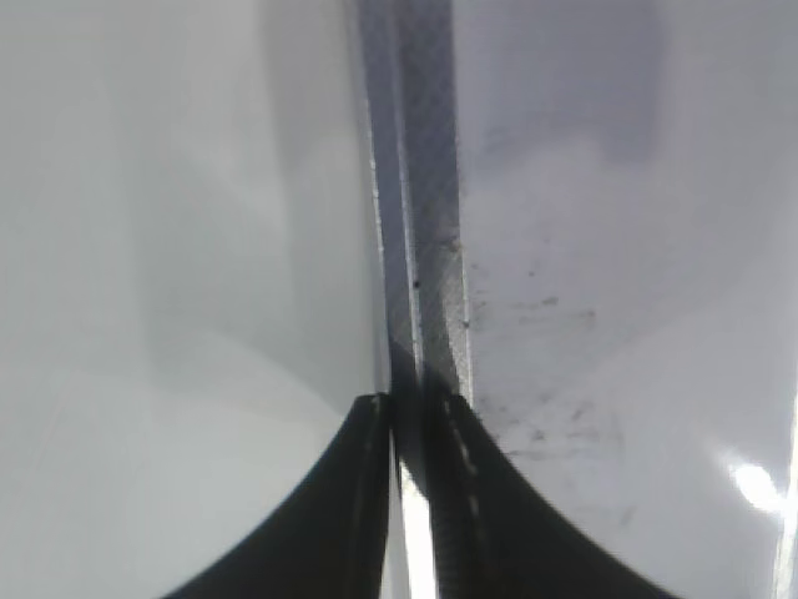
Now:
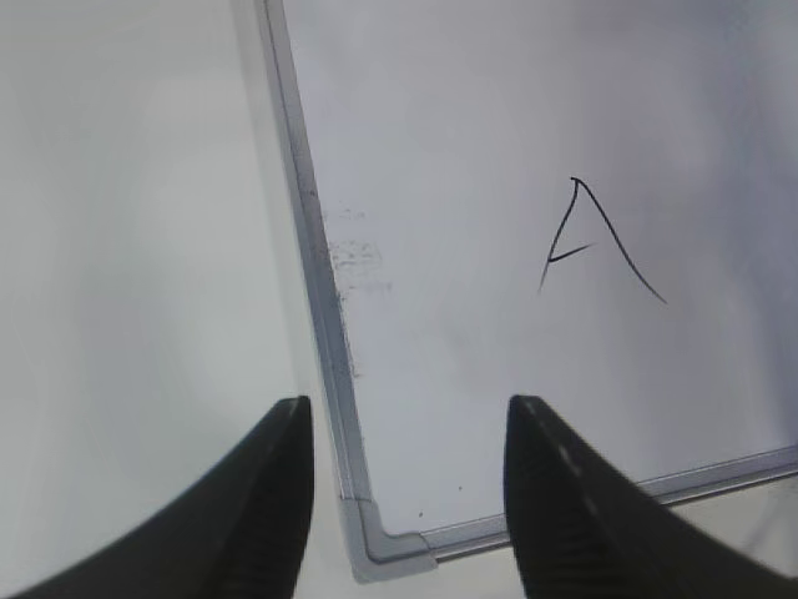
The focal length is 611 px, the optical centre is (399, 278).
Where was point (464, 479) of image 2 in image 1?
out of view
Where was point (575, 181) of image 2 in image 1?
out of view
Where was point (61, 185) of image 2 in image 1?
out of view
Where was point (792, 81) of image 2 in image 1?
out of view
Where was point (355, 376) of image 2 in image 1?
out of view
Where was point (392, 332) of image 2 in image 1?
out of view
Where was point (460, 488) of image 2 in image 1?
out of view
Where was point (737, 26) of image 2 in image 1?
out of view
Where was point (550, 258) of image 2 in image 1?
out of view
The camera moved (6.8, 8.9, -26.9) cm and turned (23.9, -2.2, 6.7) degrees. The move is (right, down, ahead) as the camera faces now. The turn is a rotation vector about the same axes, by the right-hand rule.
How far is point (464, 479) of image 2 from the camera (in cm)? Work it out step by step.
Match in image 1: out of view, so can't triangulate
Depth by eye ~ 35.6 cm
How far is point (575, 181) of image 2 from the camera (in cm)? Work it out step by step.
Match in image 1: out of view, so can't triangulate
Depth by eye ~ 39.5 cm
